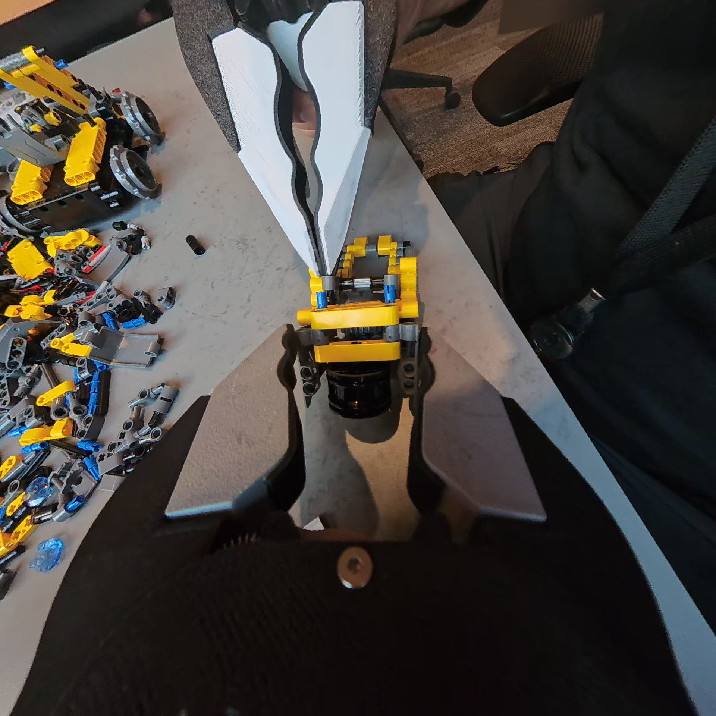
the spot at <12, 63> camera range: 23.6 centimetres
the spot at <442, 69> vs the spot at <622, 260> nearer: The spot at <622, 260>
point-to-point distance the spot at <12, 63>–the spot at <76, 38>: 32.5 centimetres
depth to the spot at <76, 38>: 43.0 centimetres
point-to-point distance the spot at <123, 521>–the spot at <706, 565>: 28.7 centimetres
the spot at <706, 565> distance from viewpoint: 17.4 centimetres
measured depth of the spot at <389, 264>: 17.2 centimetres
line length the spot at <442, 69> to the spot at <622, 260>: 172.4 centimetres
